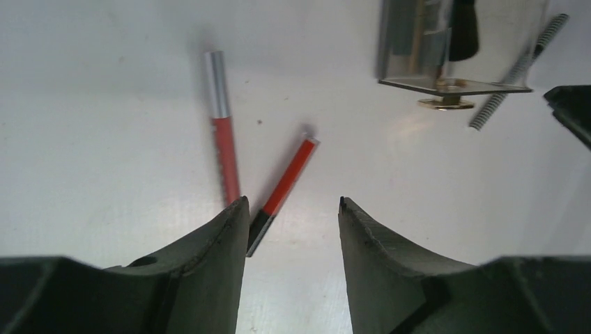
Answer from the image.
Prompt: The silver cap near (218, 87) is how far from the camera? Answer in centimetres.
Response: 18.5 cm

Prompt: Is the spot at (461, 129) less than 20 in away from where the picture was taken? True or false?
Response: true

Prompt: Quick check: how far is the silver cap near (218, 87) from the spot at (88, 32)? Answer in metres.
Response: 0.072 m

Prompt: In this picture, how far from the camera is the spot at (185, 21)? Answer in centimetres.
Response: 17.4 cm

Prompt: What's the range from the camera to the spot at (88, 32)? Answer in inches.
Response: 6.3 in

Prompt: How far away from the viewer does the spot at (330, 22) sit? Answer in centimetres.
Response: 20.4 cm

